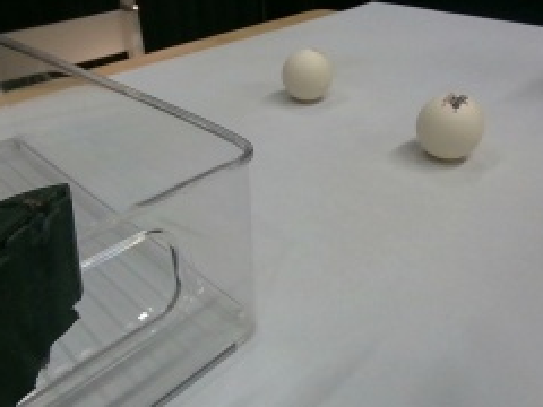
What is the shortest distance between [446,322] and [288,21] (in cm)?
60.6

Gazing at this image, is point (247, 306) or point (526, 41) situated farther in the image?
point (526, 41)

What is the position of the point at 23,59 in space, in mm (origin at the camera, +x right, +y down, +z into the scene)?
(-138, -80, 272)

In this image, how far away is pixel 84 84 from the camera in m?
0.230

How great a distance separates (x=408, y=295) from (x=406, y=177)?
10.1cm

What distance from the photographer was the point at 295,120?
1.201 feet

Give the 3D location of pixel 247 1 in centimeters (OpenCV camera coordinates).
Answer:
(-12.9, -110.6, 264.3)

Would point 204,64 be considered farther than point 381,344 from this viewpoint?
Yes

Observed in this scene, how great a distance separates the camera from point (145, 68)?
0.476 meters

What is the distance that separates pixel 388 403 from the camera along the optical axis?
169mm

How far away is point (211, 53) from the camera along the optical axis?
51.4cm

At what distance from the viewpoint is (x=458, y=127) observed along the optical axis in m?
0.285

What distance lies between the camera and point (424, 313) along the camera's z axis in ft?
0.665

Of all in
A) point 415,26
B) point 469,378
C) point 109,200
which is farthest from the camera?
point 415,26

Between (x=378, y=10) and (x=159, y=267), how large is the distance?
61.5 cm

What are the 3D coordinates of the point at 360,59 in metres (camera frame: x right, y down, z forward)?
(0.089, -0.143, 0.484)

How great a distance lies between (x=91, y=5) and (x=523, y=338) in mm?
2179

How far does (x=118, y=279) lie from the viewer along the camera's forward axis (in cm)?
13.6

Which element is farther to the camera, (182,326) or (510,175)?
(510,175)

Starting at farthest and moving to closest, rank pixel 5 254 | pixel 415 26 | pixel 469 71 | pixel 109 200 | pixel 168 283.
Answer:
pixel 415 26 → pixel 469 71 → pixel 109 200 → pixel 168 283 → pixel 5 254

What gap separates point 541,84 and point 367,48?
0.582 feet

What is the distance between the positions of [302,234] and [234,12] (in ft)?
8.515

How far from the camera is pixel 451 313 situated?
0.665 feet
